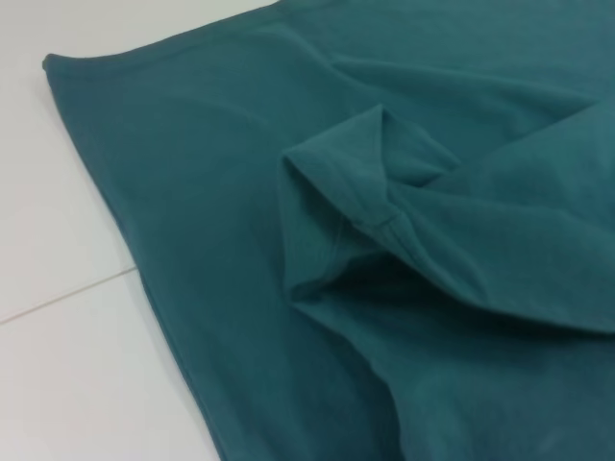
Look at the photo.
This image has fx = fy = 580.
> Of the point at <240, 317> and the point at <191, 59>, is the latter farther from the camera? (yes/no)
yes
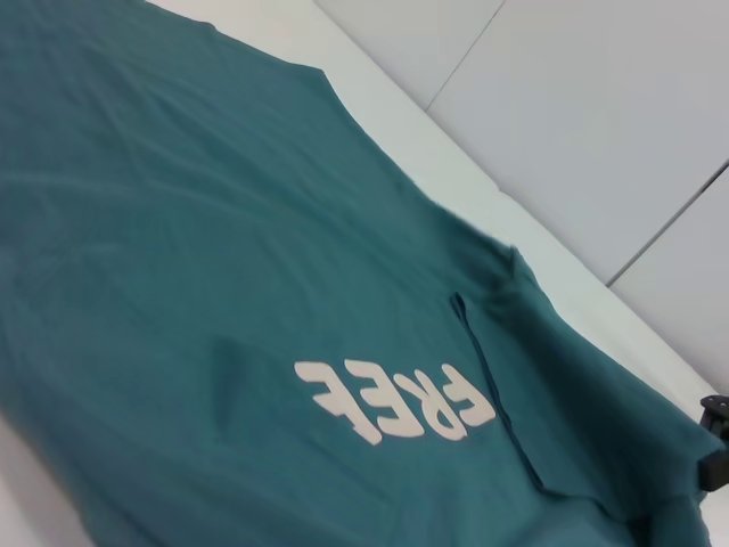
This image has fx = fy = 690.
> Of the point at <592, 285> and the point at <73, 503>, is the latter farther from the camera? (yes/no)
no
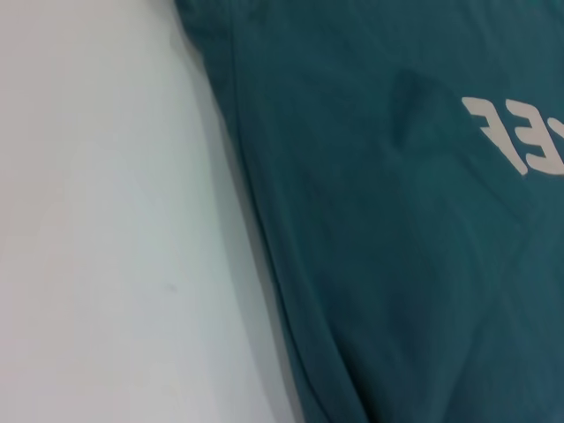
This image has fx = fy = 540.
> Of the point at <414, 27> and the point at <515, 398>, is the latter farther from the camera? (yes/no)
no
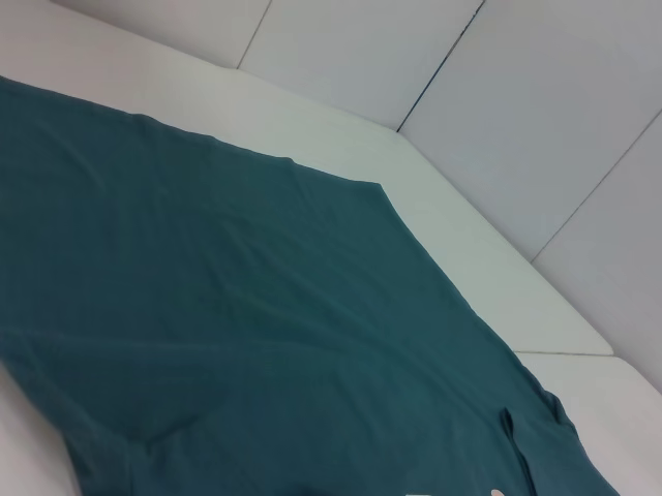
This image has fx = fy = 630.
> Of the point at <269, 223> and the point at <274, 82>, is the latter farther from the camera? (yes/no)
yes
